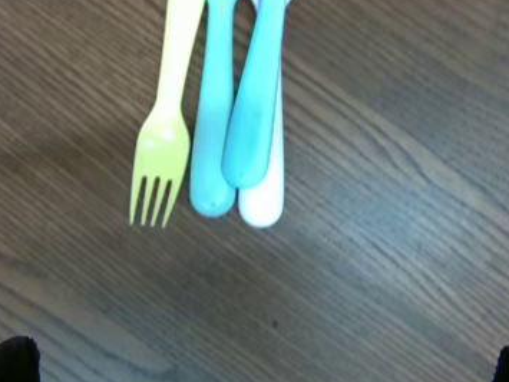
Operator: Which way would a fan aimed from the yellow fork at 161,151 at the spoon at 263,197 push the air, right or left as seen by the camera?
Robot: right
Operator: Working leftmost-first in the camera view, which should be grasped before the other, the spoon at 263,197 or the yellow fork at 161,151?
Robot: the yellow fork
